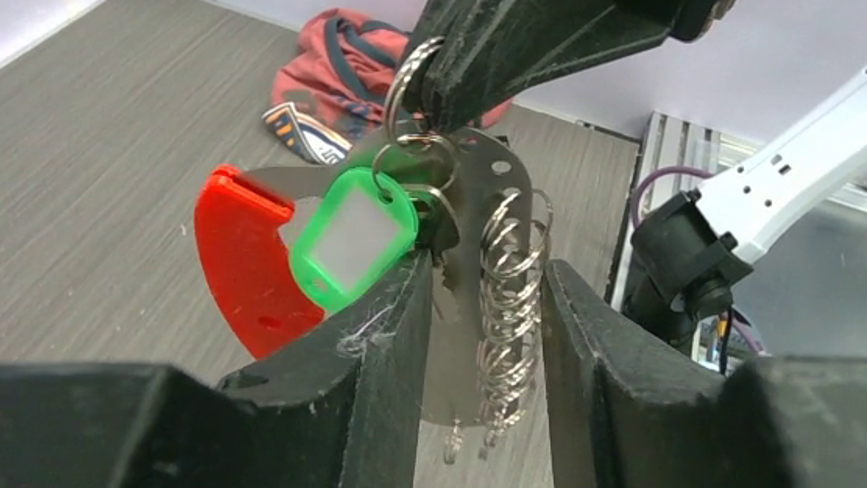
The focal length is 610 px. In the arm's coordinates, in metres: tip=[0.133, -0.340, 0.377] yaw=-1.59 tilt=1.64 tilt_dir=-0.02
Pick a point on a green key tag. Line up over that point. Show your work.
Green key tag: at (359, 233)
Where the gripper would land: (483, 266)
Error right in the picture ≈ -0.029 m
Error up in the picture ≈ -0.006 m (measured parallel to the ground, though from here the point appears above the landing spot)
Picture right, in the arm's axes = (cos(yaw), sin(yaw)) = (cos(-1.59), sin(-1.59)) = (-0.019, -1.000)
Picture up, in the arm's axes = (-sin(yaw), cos(yaw)) = (1.000, -0.019)
Move = error right · picture right + error up · picture up = -0.029 · (-0.019, -1.000) + (-0.006) · (1.000, -0.019) = (-0.005, 0.029) m
New position = tip + move = (0.133, -0.340) + (-0.005, 0.029) = (0.128, -0.311) m
Distance to move = √((-0.005)² + 0.029²) = 0.029 m
Lined up before the move (within 0.02 m)? 0.029 ≥ 0.02, so no
